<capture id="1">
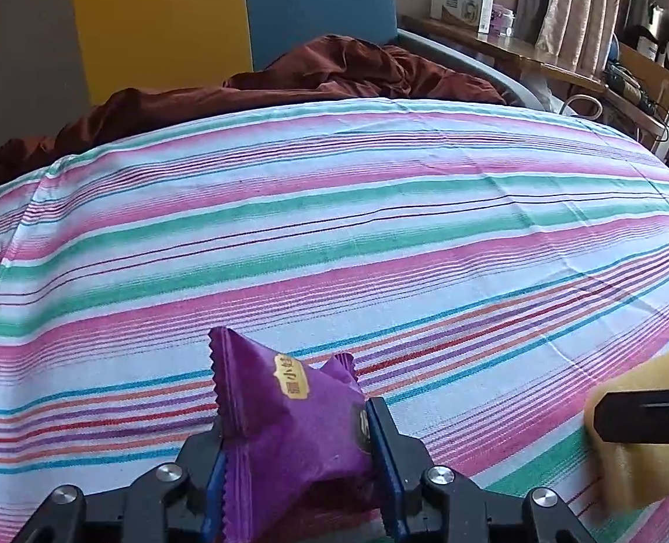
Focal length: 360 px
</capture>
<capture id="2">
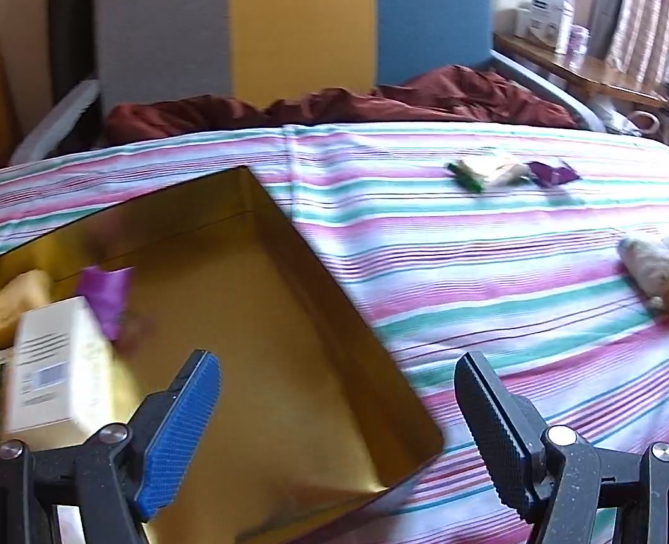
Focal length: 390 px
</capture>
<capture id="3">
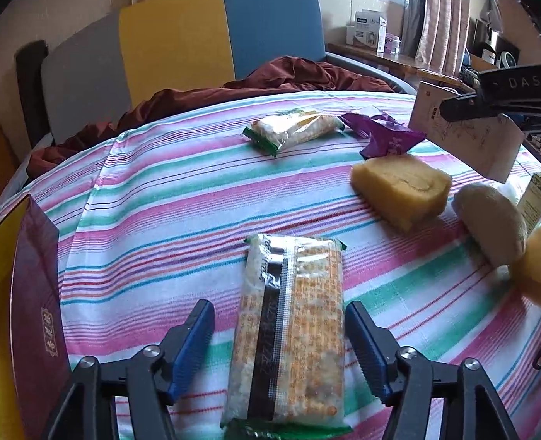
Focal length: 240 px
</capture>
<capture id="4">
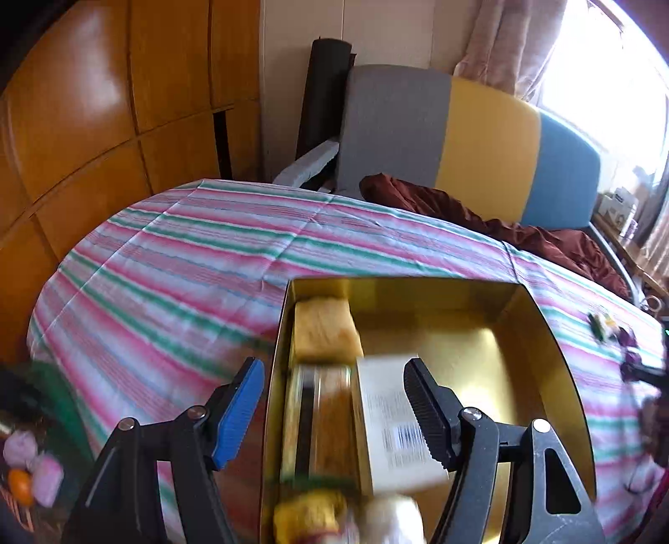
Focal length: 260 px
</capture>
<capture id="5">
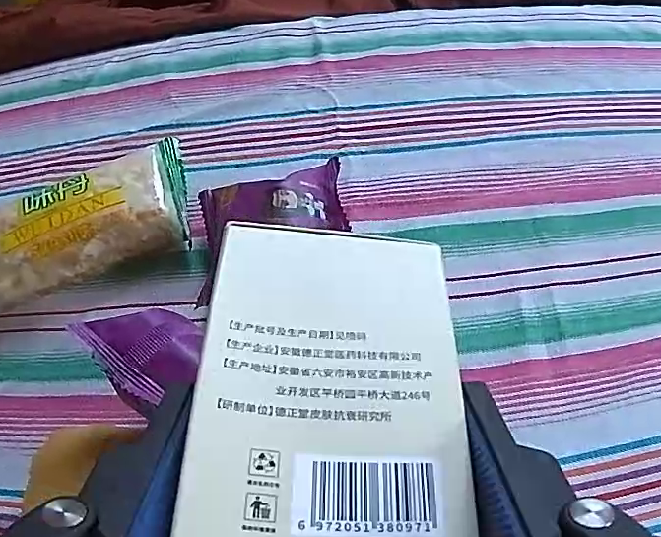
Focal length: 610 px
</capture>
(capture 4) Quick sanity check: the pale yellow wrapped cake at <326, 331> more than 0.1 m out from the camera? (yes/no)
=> Yes
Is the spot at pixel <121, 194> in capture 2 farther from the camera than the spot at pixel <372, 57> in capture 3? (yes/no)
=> No
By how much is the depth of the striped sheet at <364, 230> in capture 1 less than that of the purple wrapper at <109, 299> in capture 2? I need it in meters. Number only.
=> 0.050
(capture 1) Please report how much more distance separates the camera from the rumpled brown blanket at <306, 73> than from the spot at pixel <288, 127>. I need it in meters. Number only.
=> 0.142
